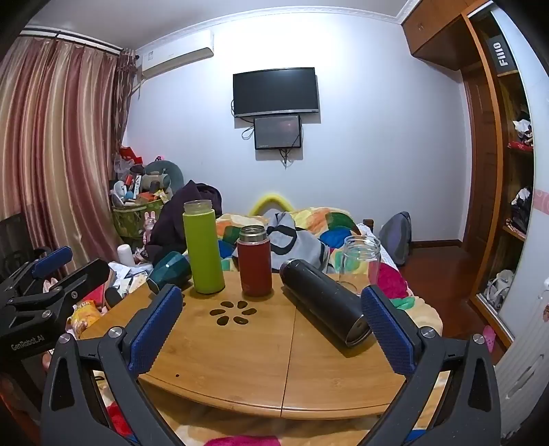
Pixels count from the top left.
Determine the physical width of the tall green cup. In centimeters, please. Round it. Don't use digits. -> six centimetres
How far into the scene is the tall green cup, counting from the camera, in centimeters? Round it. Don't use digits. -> thirty-six centimetres
